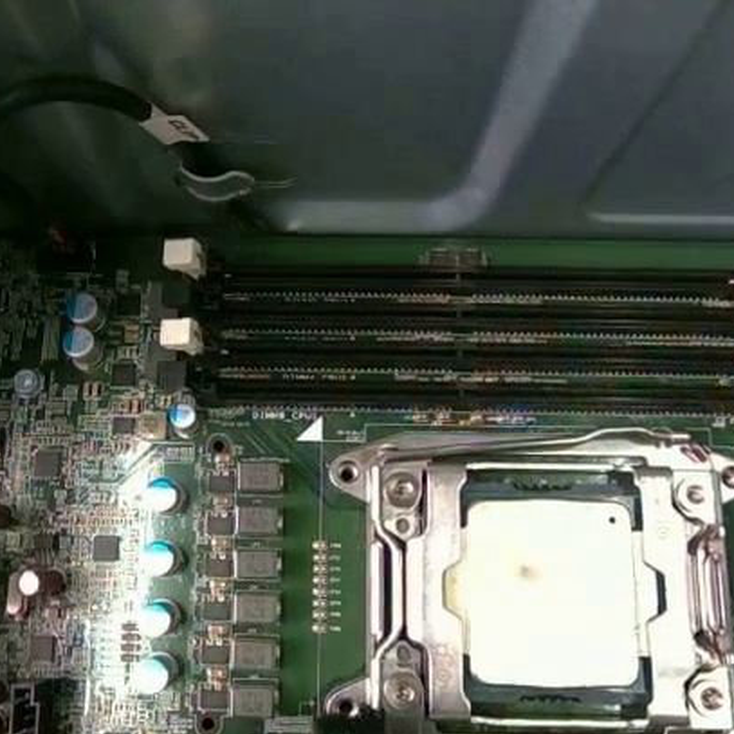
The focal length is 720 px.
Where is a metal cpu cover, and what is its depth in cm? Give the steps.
Location: (547, 587)
Edges: (368, 594), (729, 594)
Size in the image = 729 - 368 = 361 px
Physical size ≈ 8.4 cm
Distance from the camera = focal length * physical size / size in the image = 720 * 8.4 / 361 = 16.8 cm
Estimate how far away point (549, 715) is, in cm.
16.4
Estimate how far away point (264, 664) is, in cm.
16.4
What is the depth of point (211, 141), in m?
0.157
